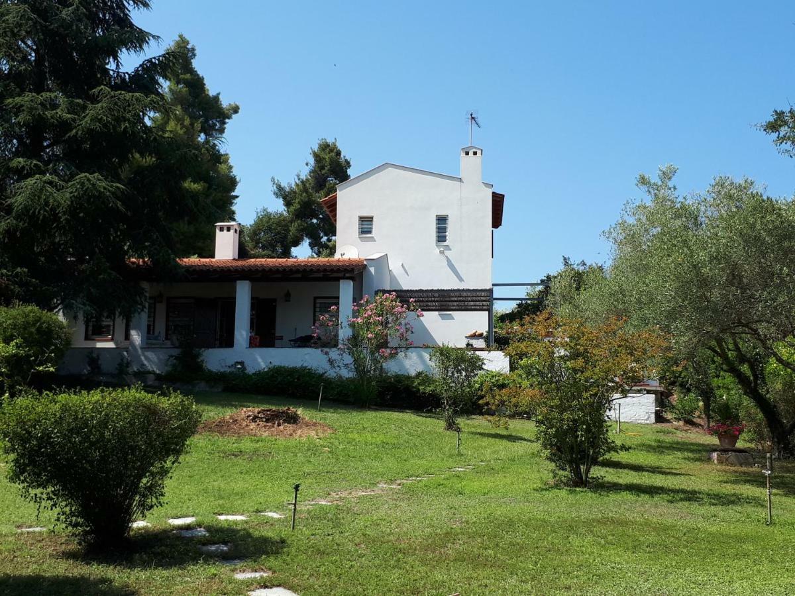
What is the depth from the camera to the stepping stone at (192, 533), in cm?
722.7
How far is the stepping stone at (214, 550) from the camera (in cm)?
663.7
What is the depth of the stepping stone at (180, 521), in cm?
773.8
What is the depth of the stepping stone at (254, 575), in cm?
583.8
